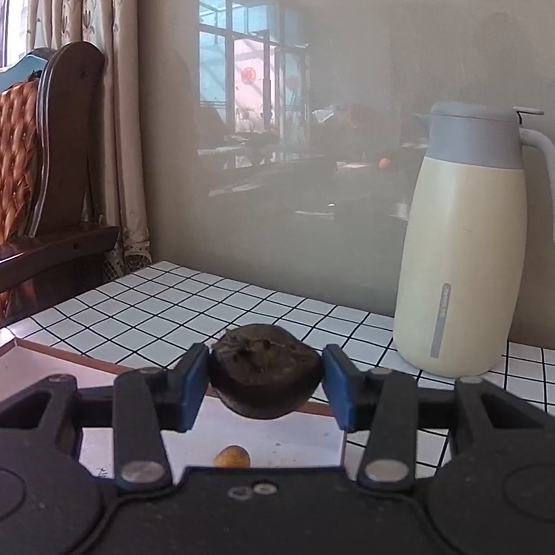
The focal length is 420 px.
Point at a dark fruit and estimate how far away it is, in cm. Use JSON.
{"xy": [262, 373], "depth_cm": 12.2}
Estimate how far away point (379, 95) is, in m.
0.485
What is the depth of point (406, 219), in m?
0.509
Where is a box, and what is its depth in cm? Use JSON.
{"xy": [302, 438], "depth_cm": 30.0}
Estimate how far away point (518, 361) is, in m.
0.398
